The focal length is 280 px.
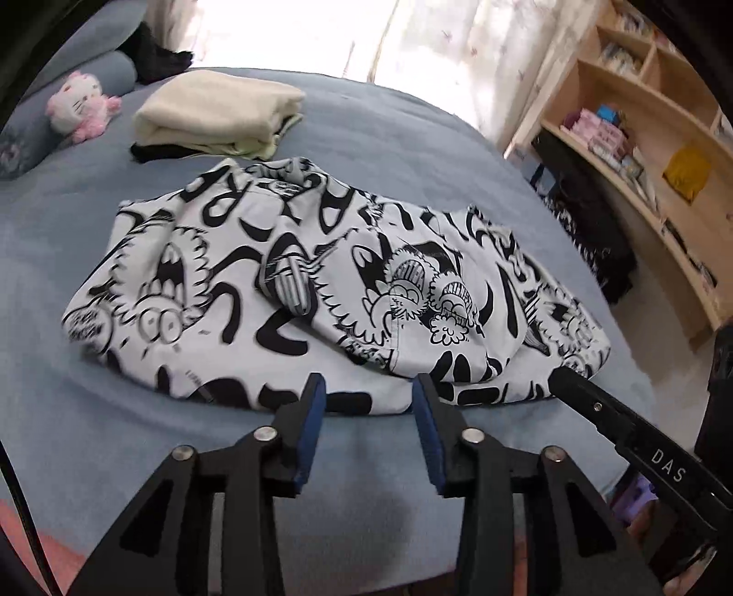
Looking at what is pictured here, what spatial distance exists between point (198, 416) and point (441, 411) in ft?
0.599

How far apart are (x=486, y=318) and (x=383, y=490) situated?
0.187 m

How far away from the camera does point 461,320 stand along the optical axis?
248mm

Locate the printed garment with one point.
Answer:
(284,275)

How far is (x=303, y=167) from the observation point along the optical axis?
33.8cm

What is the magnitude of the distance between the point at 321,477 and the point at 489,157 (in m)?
0.993

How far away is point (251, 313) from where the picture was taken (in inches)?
8.49

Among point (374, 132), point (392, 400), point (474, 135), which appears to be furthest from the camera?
point (474, 135)

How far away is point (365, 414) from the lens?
0.210 m

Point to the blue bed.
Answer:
(69, 229)

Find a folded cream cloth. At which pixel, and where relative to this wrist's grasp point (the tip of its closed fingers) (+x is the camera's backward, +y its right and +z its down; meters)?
(220, 110), offset (-0.173, -0.217, -0.336)

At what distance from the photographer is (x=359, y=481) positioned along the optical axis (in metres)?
0.178

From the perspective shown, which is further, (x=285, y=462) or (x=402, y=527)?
(x=402, y=527)

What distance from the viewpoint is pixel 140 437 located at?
0.148 metres

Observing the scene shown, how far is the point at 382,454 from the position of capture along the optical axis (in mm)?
196

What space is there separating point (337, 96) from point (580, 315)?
0.852m

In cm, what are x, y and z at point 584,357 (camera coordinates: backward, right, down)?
(-30.5, 31.0, 6.5)

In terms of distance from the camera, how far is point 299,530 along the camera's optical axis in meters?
0.147

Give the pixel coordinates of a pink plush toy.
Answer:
(80, 106)

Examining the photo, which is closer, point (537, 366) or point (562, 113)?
point (537, 366)

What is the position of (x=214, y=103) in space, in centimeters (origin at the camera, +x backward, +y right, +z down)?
(-31.0, -23.9, -33.0)
